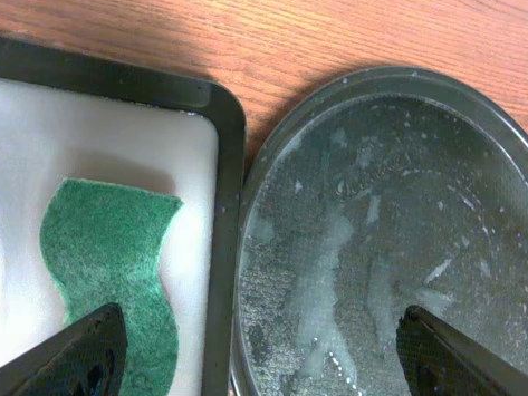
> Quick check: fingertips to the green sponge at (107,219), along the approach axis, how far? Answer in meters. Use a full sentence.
Projected onto the approach axis, the distance from the fingertips to the green sponge at (107,219) comes to 0.092m.
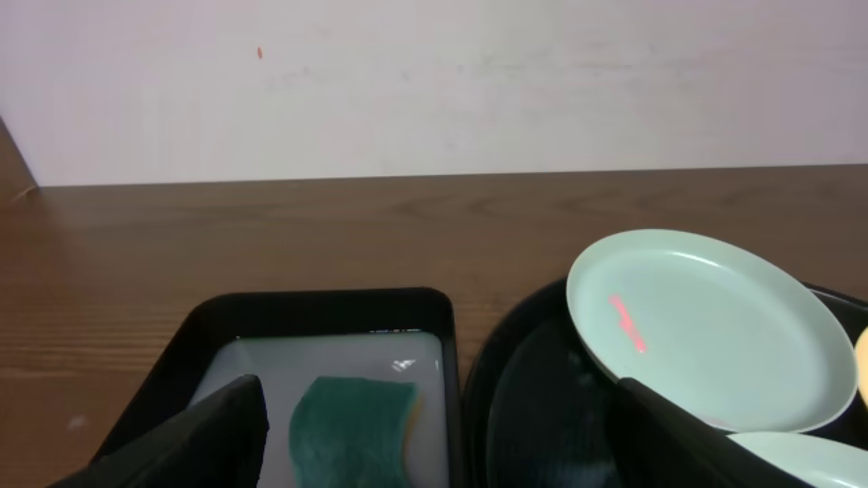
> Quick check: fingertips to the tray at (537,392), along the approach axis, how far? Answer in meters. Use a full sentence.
Projected onto the approach axis, the distance from the fingertips to the tray at (537,392) comes to 0.145m.
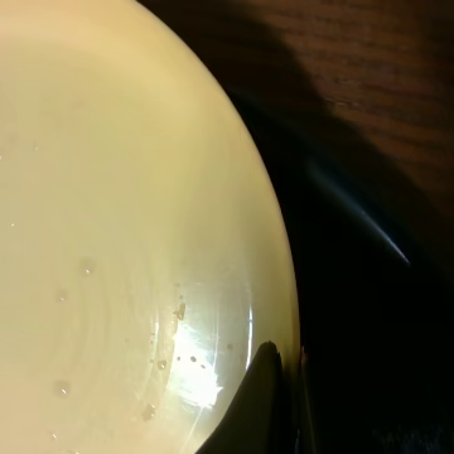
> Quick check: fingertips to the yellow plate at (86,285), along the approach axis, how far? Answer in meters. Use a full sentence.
Projected onto the approach axis, the distance from the fingertips to the yellow plate at (86,285) comes to 0.034m.
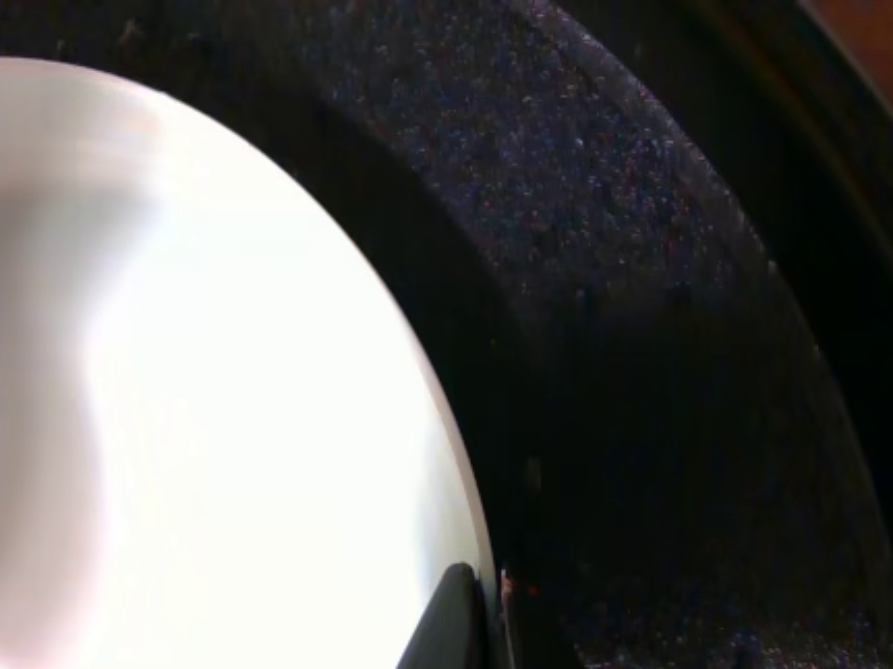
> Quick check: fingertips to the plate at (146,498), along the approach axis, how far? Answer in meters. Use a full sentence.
Projected onto the approach axis, the distance from the fingertips to the plate at (146,498) comes to 0.025m.
